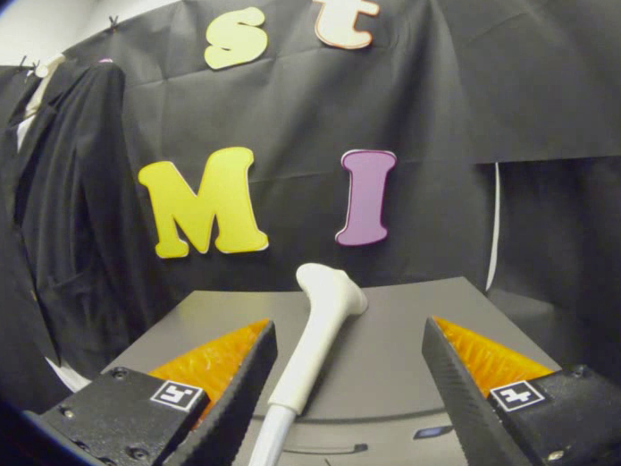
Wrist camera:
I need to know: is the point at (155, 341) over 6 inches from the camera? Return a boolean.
True

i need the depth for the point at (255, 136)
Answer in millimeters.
718 millimeters.

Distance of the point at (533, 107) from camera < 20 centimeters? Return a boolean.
False

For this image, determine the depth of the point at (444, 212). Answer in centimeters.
73.7 centimeters.

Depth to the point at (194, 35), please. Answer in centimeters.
65.3 centimeters.

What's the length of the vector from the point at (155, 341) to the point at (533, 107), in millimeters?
804 millimeters.

